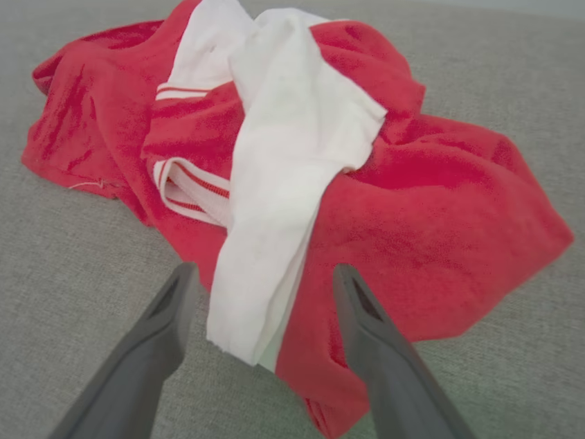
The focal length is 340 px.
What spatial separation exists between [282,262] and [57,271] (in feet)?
0.434

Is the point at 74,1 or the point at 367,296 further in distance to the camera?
the point at 74,1

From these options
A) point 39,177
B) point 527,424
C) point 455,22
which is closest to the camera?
point 527,424

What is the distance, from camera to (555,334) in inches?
5.77

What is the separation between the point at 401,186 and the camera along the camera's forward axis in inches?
5.46

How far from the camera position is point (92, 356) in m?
0.148

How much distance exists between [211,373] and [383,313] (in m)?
0.090

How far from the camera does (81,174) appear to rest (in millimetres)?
187

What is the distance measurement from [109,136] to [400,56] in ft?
0.530

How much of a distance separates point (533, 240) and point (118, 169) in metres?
0.189

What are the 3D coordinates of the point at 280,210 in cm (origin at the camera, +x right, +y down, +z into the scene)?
(-0.4, -0.3, 11.2)

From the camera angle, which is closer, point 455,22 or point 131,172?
point 131,172

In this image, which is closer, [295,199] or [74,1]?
[295,199]

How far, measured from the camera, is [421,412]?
2.56 inches

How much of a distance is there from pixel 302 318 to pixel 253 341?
0.060ft

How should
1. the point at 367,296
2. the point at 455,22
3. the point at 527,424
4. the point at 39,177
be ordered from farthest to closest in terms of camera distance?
the point at 455,22, the point at 39,177, the point at 527,424, the point at 367,296

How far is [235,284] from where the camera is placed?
0.372 ft

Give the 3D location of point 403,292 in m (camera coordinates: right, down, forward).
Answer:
(0.038, 0.025, 0.122)

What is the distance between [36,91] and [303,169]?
0.249m

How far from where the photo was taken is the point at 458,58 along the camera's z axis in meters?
0.242

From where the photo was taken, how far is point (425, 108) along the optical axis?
21.2 centimetres

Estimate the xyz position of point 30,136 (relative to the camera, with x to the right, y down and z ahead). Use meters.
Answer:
(-0.158, -0.050, 0.189)

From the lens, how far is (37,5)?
0.350 meters
